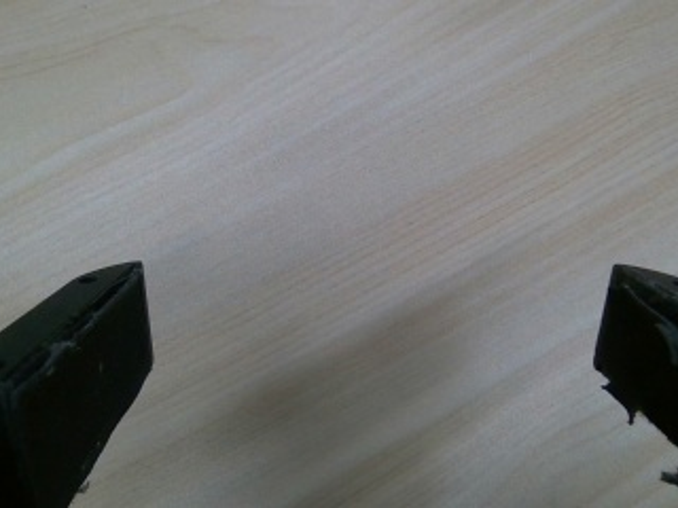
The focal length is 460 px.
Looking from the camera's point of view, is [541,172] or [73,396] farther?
[541,172]

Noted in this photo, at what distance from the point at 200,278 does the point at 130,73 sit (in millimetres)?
71

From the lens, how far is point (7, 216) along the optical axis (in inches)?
5.25

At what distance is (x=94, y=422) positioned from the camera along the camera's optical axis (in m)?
0.07

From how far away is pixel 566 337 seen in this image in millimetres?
135

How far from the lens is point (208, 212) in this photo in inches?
5.38

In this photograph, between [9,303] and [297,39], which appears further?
[297,39]

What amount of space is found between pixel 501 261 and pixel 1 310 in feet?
0.48

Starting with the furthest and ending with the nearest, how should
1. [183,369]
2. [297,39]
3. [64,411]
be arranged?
[297,39], [183,369], [64,411]

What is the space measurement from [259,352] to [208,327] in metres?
0.02

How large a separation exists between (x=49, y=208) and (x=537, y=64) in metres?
0.16

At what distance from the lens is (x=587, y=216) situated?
143 millimetres

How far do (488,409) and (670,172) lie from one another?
0.315ft

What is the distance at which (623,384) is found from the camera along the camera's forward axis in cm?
8.2

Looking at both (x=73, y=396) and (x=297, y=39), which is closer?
(x=73, y=396)

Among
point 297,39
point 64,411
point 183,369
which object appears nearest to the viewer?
point 64,411

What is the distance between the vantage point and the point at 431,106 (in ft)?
0.48

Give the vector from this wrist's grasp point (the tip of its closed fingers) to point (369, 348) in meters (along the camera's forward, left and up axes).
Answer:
(0.019, -0.001, -0.021)

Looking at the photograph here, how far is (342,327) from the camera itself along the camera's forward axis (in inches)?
5.21

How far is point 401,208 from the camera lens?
0.14 meters

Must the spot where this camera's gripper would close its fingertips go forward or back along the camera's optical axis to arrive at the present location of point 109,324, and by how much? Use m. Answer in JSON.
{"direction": "back", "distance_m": 0.039}

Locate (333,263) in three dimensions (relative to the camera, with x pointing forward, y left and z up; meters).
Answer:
(0.136, 0.002, -0.003)

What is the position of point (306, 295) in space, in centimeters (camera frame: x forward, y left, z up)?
(13.3, 1.0, -1.2)

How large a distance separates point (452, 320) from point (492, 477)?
0.04 metres

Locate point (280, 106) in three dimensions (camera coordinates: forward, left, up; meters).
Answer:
(0.145, 0.018, 0.047)

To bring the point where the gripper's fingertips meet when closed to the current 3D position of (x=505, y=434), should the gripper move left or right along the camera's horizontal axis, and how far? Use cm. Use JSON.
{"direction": "right", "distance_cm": 3.8}

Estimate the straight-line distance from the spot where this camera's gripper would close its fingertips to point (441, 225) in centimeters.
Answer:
3.8
